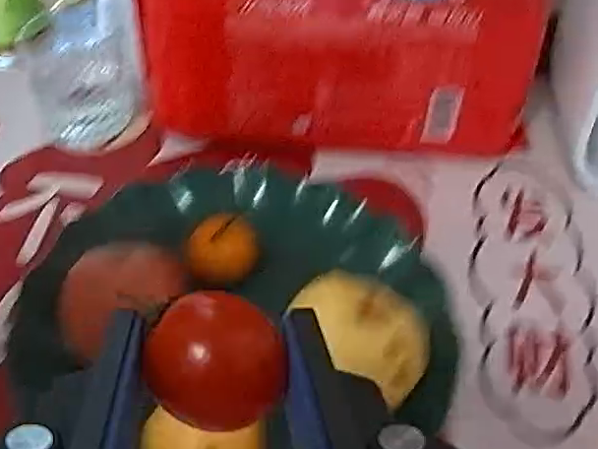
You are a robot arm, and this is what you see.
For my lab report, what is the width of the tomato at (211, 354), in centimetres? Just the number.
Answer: 3
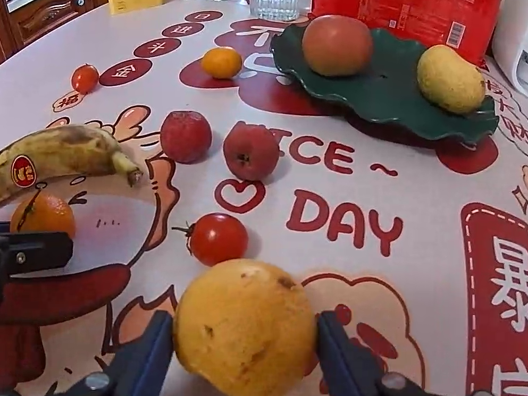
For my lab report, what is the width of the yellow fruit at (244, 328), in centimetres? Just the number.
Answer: 5
